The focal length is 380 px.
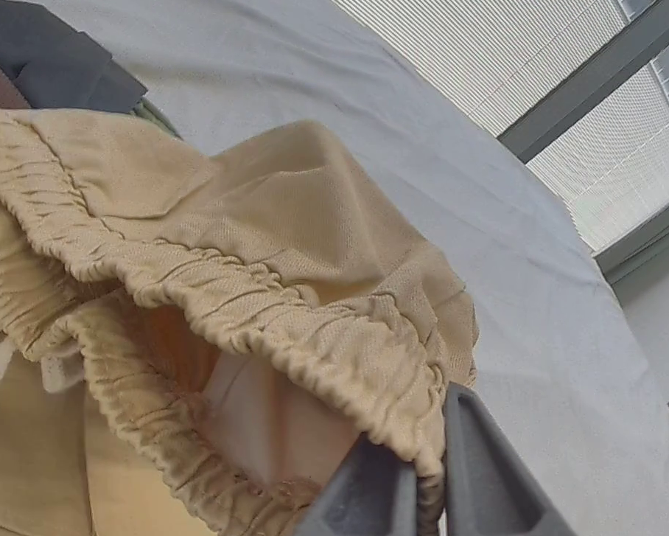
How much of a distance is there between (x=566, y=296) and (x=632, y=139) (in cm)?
111.1

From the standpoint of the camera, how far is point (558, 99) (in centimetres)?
121.8

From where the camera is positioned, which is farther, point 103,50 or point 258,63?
point 258,63

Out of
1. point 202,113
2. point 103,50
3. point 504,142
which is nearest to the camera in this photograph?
point 103,50

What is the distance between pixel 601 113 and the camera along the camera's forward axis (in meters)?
1.19

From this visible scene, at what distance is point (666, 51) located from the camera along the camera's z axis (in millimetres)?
946

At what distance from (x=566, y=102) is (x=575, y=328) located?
3.288 feet

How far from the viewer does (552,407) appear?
0.45 meters

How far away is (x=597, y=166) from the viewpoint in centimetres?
138.8

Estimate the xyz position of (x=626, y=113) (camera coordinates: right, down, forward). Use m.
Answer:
(1.182, -0.601, 1.175)

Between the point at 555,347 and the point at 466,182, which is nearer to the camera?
the point at 555,347

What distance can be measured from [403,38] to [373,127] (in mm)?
753

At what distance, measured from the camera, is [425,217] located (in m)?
0.52

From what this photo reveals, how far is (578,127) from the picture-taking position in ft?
4.08

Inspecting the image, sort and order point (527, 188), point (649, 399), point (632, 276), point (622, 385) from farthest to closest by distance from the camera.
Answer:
point (632, 276) → point (527, 188) → point (649, 399) → point (622, 385)

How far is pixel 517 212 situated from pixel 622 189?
115.8 cm

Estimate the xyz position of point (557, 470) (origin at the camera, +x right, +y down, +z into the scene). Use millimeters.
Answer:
(246, 252, 386)

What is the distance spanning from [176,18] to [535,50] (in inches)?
50.20

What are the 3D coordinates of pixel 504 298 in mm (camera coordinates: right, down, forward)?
(250, 53, 540)

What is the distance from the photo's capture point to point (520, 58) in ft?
3.73

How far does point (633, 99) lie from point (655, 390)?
1125mm

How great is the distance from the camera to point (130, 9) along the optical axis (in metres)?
0.32

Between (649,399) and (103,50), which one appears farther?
(649,399)
